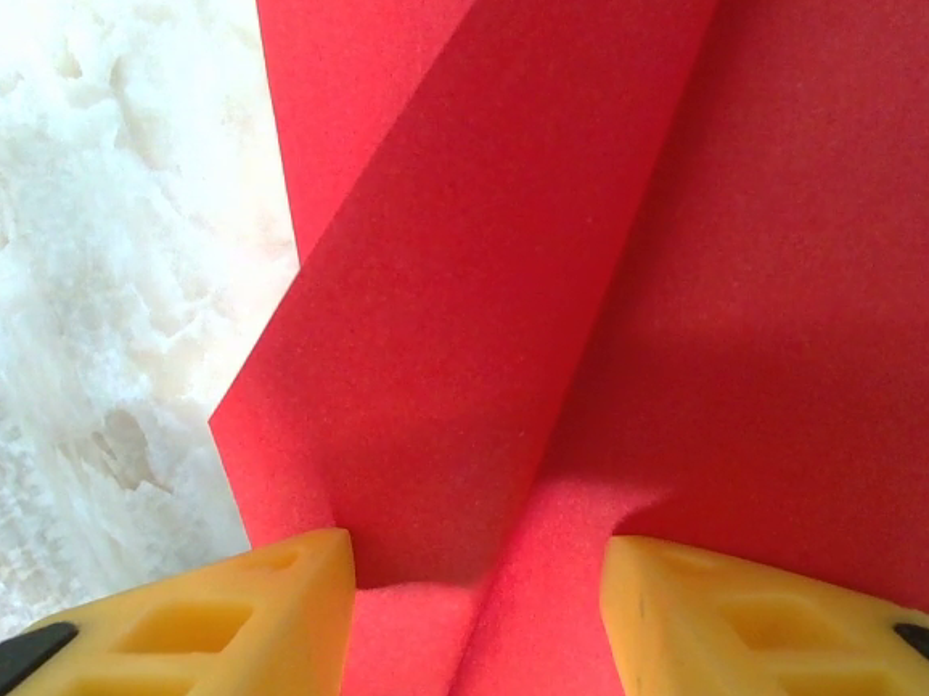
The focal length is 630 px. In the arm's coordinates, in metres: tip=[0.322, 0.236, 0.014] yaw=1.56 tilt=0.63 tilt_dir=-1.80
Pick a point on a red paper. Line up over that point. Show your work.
Red paper: pixel (770, 401)
Spot straight below the gripper: (492, 554)
Offset right in the picture ≈ 0.034 m
Offset up in the picture ≈ 0.032 m
Picture right, in the arm's axes = (cos(yaw), sin(yaw)) = (cos(1.56), sin(1.56)) = (0.011, 1.000)
Picture up, in the arm's axes = (-sin(yaw), cos(yaw)) = (-1.000, 0.011)
Move = offset right × picture right + offset up × picture up = 0.034 × (0.011, 1.000) + 0.032 × (-1.000, 0.011) = (-0.032, 0.034) m
Target = tip + move = (0.322, 0.236) + (-0.032, 0.034) = (0.290, 0.270) m
Length of the move = √((-0.032)² + 0.034²) = 0.047 m
Already lined up (within 0.02 m)? 0.047 ≥ 0.02, so no
